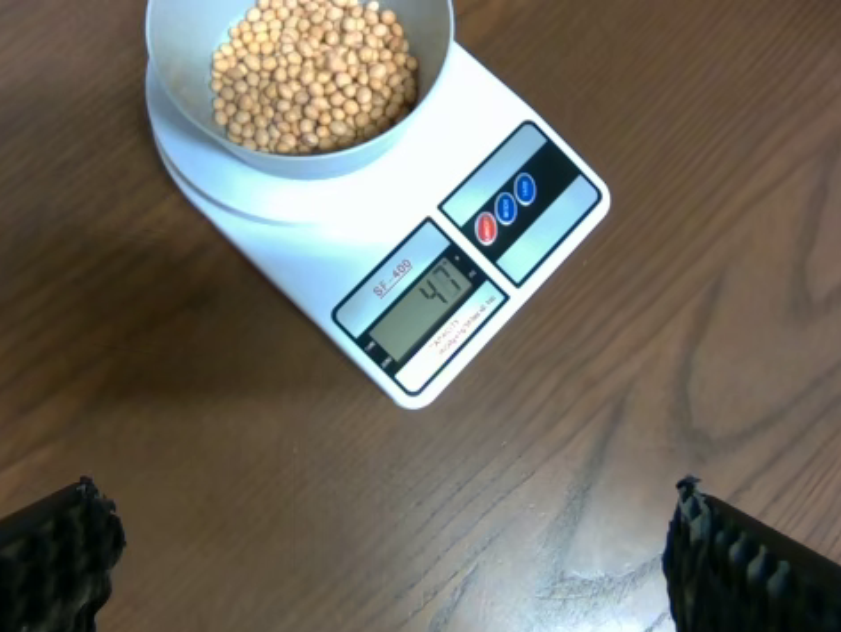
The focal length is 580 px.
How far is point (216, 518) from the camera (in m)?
0.264
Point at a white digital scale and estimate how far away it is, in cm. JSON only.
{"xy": [411, 248], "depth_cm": 27.2}
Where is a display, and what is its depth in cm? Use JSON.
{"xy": [441, 287], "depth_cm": 27.2}
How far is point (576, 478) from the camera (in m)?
0.276
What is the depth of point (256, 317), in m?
0.283
